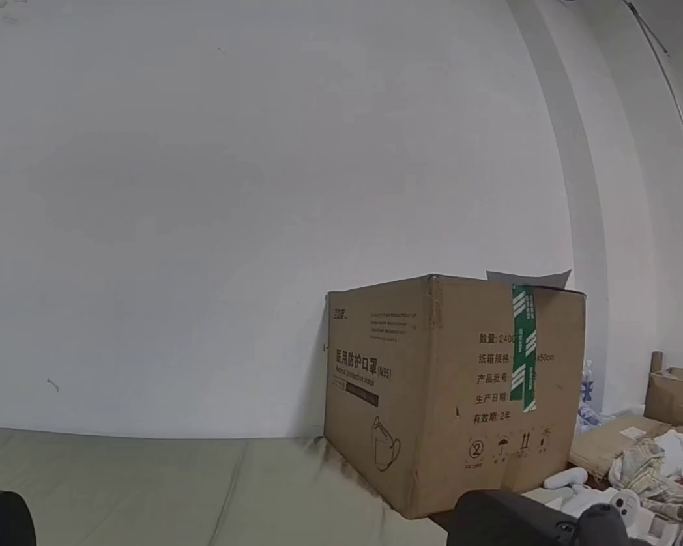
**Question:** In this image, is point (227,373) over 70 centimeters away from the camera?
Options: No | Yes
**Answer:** Yes

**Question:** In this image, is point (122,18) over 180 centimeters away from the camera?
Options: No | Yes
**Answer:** No

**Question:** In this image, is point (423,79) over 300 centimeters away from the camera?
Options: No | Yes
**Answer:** No

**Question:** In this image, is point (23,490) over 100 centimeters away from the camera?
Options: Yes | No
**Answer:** No

